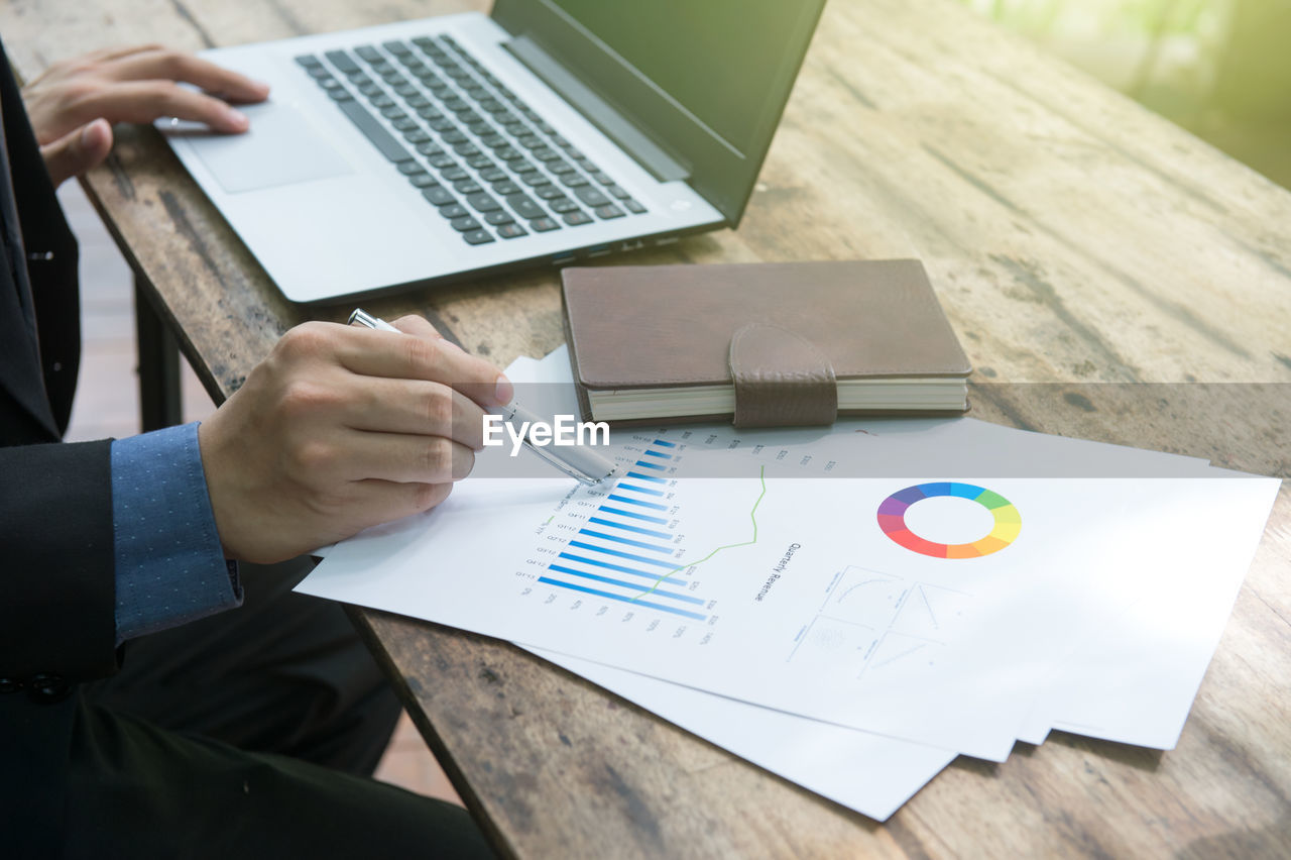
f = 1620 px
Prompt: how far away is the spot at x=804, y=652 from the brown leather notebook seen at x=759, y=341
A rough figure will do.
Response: The distance is about 161 millimetres.

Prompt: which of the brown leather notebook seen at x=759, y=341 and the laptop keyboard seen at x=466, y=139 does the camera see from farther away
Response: I think the laptop keyboard.

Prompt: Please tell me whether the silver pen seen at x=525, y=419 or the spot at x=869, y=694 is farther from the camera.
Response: The silver pen seen at x=525, y=419, it's more distant.

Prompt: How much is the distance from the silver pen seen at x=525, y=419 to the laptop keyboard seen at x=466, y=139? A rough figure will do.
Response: Roughly 248 millimetres.

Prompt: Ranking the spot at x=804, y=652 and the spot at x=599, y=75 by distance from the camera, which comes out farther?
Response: It would be the spot at x=599, y=75.

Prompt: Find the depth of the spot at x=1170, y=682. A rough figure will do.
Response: The depth is 594 millimetres.

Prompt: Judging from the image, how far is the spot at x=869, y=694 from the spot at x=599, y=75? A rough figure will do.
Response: 469 millimetres or so.

